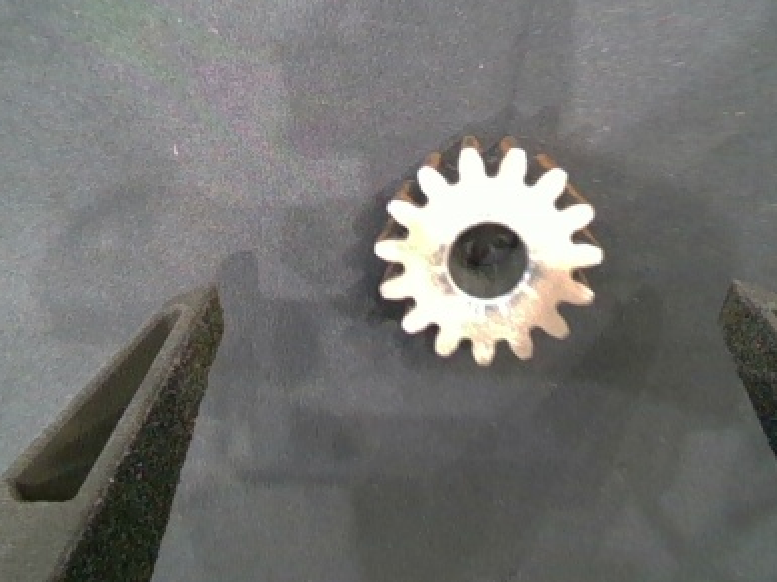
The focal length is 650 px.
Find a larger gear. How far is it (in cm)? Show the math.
Position in the image: (485, 211)
Edges: (437, 328), (552, 165)
Span in the image = sqrt((552 - 437)^2 + (328 - 165)^2) = 199 px
Physical span: about 3.8 cm
Distance = focal length * physical span / span in the image = 650 * 3.8 / 199 = 12.4 cm
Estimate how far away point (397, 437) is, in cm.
16.7
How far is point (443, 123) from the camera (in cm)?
13.8
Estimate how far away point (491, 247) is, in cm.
13.1
